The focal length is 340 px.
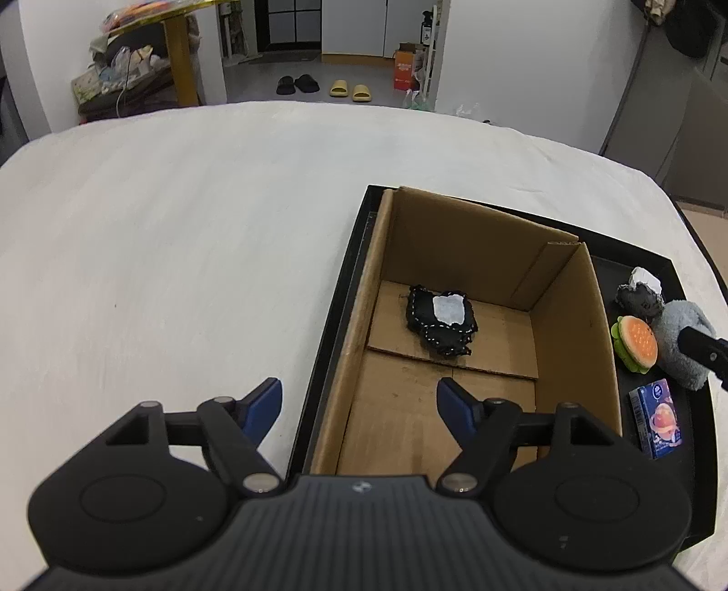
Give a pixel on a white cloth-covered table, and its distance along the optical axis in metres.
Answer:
(181, 227), 0.321 metres

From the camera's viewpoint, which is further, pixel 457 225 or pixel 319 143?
pixel 319 143

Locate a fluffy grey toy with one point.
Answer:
(671, 327)

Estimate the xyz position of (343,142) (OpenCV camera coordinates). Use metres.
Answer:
(-0.022, -0.217, 0.434)

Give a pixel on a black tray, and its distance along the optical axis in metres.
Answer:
(359, 237), 0.283 metres

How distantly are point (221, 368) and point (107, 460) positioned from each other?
0.594ft

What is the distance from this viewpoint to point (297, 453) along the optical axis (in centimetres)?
17.6

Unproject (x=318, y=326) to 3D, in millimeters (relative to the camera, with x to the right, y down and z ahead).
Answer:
(-31, 19, 254)

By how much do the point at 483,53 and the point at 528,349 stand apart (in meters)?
1.291

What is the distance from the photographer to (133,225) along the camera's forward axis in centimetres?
32.4

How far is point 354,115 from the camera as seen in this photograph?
0.495 meters

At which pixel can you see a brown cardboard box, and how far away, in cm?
[460,254], 22.5 cm

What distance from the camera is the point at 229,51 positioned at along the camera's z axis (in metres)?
2.055

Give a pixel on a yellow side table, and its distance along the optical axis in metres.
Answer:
(178, 49), 0.682 metres

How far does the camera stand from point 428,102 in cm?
127.7

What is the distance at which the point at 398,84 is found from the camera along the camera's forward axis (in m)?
1.609

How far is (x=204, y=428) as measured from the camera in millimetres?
77

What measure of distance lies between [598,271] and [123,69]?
59.45 inches

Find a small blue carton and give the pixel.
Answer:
[657, 418]

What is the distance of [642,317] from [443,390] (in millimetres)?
260

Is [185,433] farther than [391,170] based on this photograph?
No

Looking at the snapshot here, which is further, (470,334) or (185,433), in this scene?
(470,334)

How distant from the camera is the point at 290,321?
0.256m
